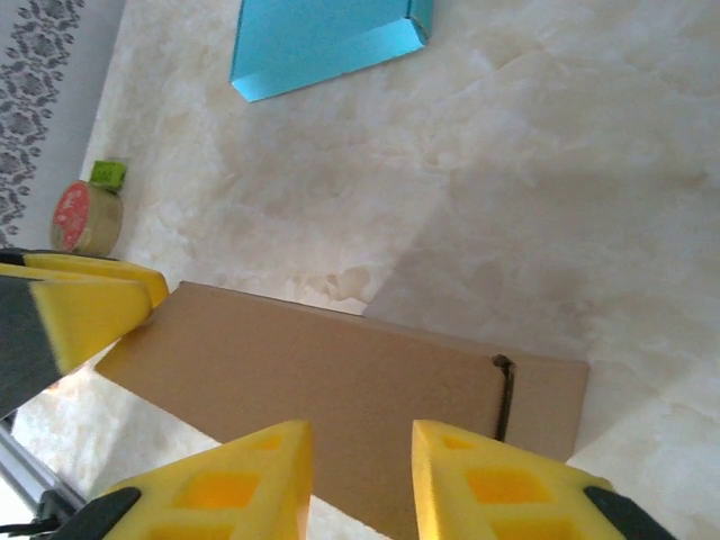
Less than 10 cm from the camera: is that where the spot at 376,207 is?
No.
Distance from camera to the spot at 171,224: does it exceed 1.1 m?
No.
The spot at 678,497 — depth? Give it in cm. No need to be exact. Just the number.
21
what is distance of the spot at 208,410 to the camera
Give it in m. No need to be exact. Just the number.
0.15
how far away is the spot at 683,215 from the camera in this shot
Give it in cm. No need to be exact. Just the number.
23
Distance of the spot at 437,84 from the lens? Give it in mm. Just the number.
325
